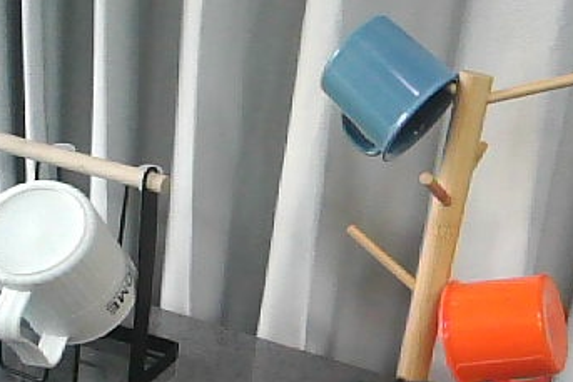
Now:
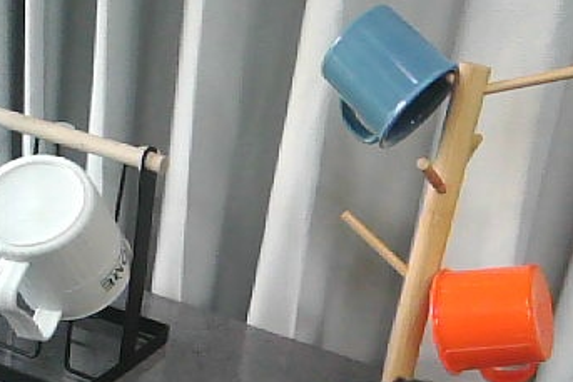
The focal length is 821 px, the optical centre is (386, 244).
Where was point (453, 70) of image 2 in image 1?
[454, 80]
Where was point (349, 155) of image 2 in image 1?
[354, 166]
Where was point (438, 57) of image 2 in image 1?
[439, 67]
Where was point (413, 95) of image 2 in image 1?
[415, 107]
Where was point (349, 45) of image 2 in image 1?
[348, 59]
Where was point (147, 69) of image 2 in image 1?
[147, 83]
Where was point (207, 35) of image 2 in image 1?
[206, 48]
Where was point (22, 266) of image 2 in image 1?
[25, 294]
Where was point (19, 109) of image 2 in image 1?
[20, 130]
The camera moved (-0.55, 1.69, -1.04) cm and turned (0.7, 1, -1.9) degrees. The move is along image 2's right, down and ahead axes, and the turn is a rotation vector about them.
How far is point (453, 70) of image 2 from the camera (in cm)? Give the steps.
Match in image 1: (454, 80)
Lens distortion: small
With the camera's turn undone = (454, 80) rotated by (-0.7, -1, 1.9) degrees = (445, 93)
Shift in y = 93 - 70 = 23 px
Pixels from centre = 93 - 244 = -151 px
Depth = (focal length * move down - pixels from centre * move ahead) / shift = (821 * 1.69 - (-151) * (-1.04)) / 23 = (1387.49 - 157.04) / 23 = 1230.45 / 23 = 53.5 cm
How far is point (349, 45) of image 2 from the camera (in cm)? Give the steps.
Match in image 1: (348, 59)
Lens distortion: small
With the camera's turn undone = (348, 59) rotated by (-0.7, -1, 1.9) degrees = (340, 68)
Shift in y = 68 - 45 = 23 px
Pixels from centre = 68 - 244 = -176 px
Depth = (focal length * move down - pixels from centre * move ahead) / shift = (821 * 1.69 - (-176) * (-1.04)) / 23 = (1387.49 - 183.04) / 23 = 1204.45 / 23 = 52.4 cm
